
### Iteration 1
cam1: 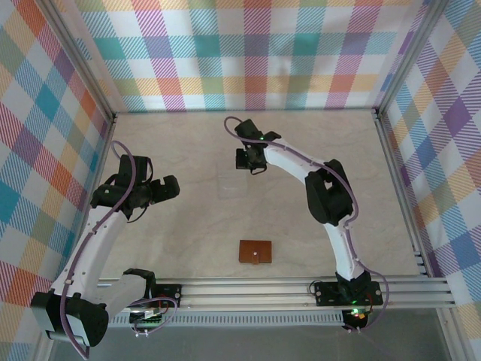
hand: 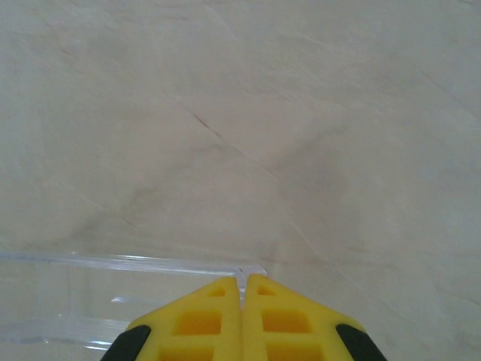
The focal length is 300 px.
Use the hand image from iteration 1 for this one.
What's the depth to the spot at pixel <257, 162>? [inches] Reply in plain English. The depth is 5.6 in.

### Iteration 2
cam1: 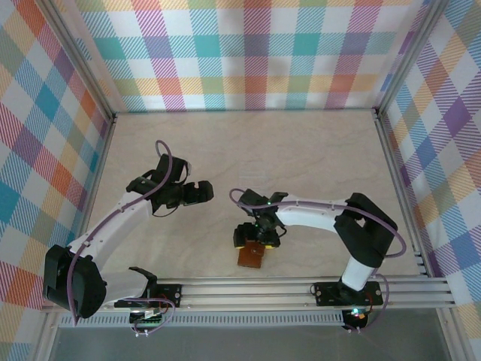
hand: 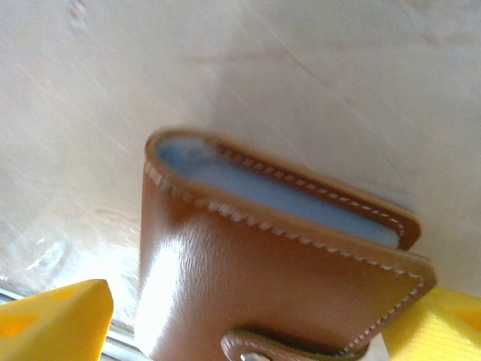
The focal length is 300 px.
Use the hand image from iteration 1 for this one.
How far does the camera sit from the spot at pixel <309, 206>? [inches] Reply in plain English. The spot at pixel <309, 206> sits about 5.4 in away.

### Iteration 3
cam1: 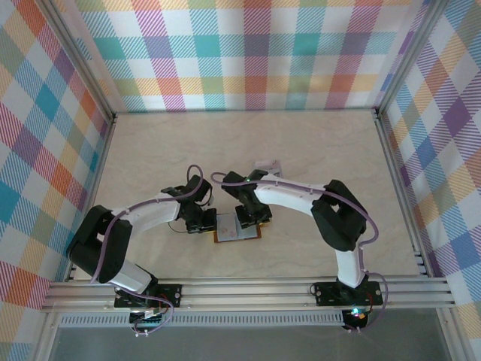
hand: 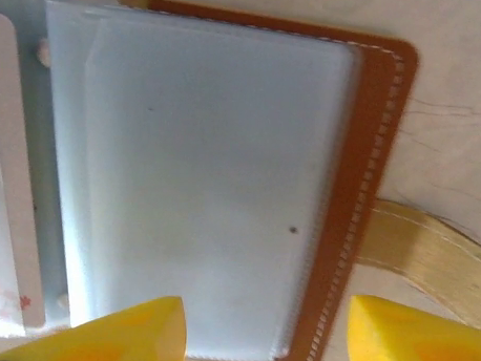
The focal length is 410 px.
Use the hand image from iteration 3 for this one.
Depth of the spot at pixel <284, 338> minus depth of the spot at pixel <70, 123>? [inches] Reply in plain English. About 1.2 in further away.
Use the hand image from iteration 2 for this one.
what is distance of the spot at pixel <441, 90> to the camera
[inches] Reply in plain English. It's about 2.4 in away.
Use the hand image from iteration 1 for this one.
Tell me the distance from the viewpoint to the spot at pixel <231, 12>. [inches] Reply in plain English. Looks like 5.5 in.
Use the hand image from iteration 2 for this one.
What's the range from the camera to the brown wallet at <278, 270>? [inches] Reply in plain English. The camera is 2.7 in from the brown wallet at <278, 270>.
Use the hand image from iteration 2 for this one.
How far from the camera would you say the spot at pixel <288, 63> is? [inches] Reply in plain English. The spot at pixel <288, 63> sits about 2.7 in away.
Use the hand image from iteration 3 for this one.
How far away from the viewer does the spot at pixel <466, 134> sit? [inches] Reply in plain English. Depth: 3.9 in.
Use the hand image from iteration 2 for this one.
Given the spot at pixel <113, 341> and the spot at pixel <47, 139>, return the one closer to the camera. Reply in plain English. It looks like the spot at pixel <47, 139> is nearer.
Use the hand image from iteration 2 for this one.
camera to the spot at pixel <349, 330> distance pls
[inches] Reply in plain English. I'd estimate 3.0 in.
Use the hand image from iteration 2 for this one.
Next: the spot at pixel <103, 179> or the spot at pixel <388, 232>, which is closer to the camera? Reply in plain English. Pretty sure it's the spot at pixel <388, 232>.
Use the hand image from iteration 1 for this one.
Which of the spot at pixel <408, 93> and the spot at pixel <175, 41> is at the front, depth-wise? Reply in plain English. That's the spot at pixel <408, 93>.
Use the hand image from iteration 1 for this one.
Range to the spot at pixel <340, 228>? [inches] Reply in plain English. The spot at pixel <340, 228> sits about 5.3 in away.
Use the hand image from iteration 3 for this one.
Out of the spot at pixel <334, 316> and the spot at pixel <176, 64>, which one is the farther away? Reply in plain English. The farther one is the spot at pixel <334, 316>.
